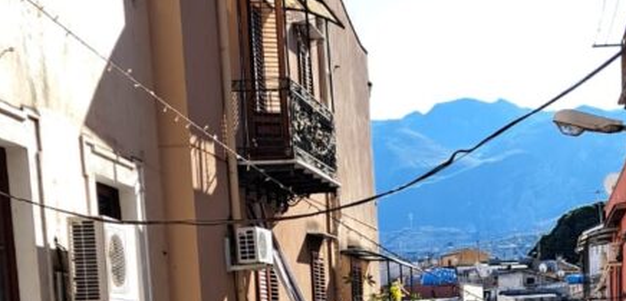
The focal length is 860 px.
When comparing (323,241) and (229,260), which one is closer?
(229,260)

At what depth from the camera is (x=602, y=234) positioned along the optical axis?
84.3 ft

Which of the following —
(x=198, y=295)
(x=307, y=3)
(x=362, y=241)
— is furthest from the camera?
(x=362, y=241)

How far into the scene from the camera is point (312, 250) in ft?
48.5

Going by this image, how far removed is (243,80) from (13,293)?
5.24 m

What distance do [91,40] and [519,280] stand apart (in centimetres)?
5673

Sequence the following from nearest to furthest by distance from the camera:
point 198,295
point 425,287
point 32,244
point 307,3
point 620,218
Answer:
point 32,244 < point 198,295 < point 307,3 < point 620,218 < point 425,287

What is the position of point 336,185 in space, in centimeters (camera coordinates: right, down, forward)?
(35, 52, 1263)

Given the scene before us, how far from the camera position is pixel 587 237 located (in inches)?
1032

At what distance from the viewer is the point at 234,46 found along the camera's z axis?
1148 cm

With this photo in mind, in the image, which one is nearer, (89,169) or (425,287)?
(89,169)

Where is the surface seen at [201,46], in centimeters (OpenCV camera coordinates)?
(-123, -117, 998)

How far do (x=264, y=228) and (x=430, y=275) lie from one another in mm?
40917

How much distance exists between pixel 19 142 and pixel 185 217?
10.1 feet

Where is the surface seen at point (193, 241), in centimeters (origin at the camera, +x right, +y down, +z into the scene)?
(-124, 96, 928)

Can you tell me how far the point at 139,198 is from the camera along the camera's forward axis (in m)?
8.63

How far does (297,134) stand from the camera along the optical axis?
11321mm

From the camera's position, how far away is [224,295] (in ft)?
33.3

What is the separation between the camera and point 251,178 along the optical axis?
1145 cm

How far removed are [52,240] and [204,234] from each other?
3104 mm

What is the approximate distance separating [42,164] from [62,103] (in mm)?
692

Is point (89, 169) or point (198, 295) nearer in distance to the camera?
point (89, 169)

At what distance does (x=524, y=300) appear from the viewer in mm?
51936
